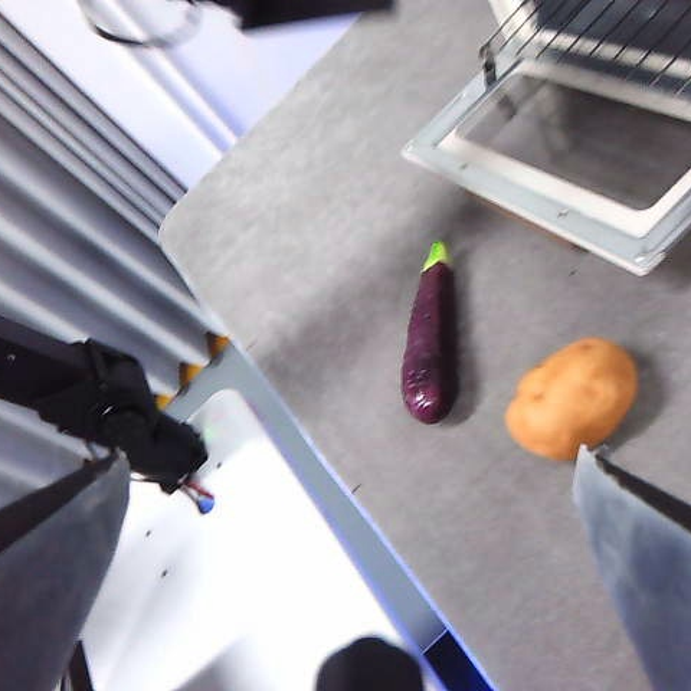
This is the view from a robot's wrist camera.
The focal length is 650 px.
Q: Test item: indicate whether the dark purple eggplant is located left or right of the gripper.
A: Right, no doubt.
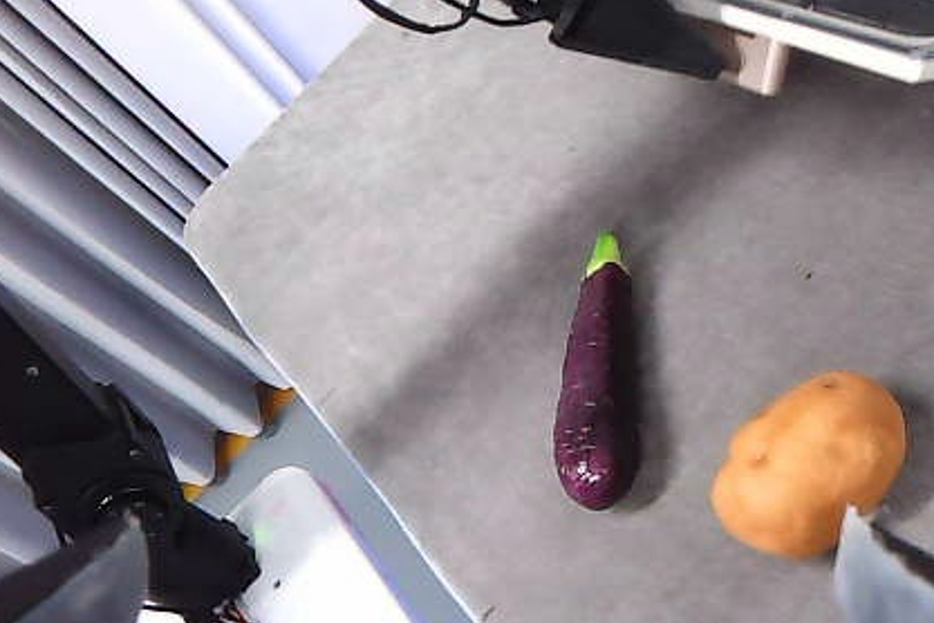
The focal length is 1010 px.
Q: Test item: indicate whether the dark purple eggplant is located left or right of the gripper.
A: Right, no doubt.
